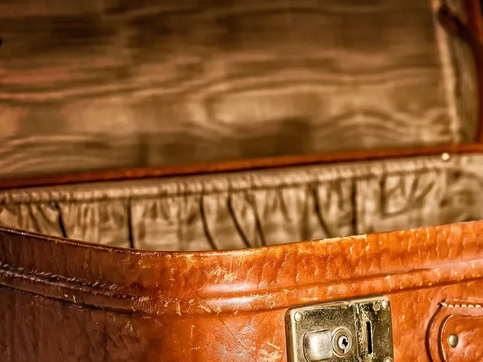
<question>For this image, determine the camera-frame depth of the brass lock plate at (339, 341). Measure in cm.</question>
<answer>81.4 cm.</answer>
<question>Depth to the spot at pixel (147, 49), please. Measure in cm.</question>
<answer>109.5 cm.</answer>
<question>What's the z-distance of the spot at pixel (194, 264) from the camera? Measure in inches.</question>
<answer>30.9 in.</answer>
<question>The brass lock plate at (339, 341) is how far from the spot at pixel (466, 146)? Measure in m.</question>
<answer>0.454 m.</answer>
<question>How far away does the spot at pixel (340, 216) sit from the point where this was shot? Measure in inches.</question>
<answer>46.8 in.</answer>
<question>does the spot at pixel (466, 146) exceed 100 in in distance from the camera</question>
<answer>Nope.</answer>
